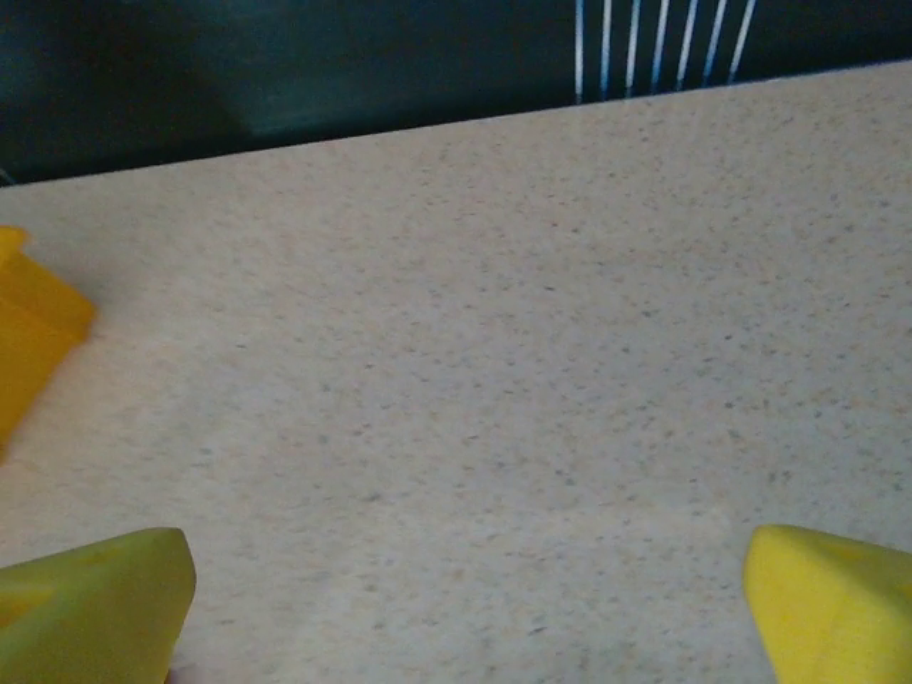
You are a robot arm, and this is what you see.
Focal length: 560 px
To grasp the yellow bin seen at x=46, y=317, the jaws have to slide left.
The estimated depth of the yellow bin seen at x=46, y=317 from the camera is 0.354 metres.
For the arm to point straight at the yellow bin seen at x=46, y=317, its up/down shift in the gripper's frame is 0.067 metres down.
